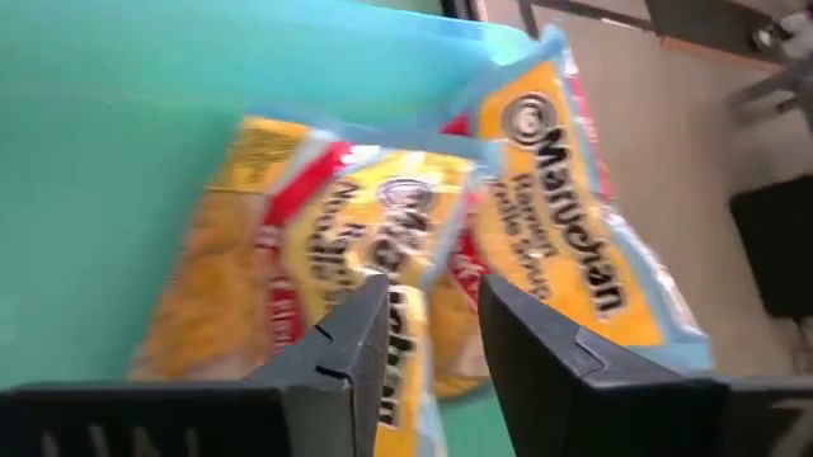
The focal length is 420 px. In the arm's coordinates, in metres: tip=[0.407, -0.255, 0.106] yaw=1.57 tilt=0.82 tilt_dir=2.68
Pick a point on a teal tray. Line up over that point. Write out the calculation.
Teal tray: pixel (154, 76)
Where the gripper would land: (409, 310)
Offset right in the picture ≈ -0.091 m
Offset up in the picture ≈ 0.098 m
Picture right, in the arm's axes = (cos(yaw), sin(yaw)) = (cos(1.57), sin(1.57)) = (0.001, 1.000)
Picture up, in the arm's axes = (-sin(yaw), cos(yaw)) = (-1.000, 0.001)
Move = offset right × picture right + offset up × picture up = -0.091 × (0.001, 1.000) + 0.098 × (-1.000, 0.001) = (-0.098, -0.091) m
Goal = tip + move = (0.407, -0.255) + (-0.098, -0.091) = (0.309, -0.346) m
Length of the move = √((-0.098)² + (-0.091)²) = 0.134 m
Lined up before the move (within 0.02 m)? 0.134 ≥ 0.02, so no
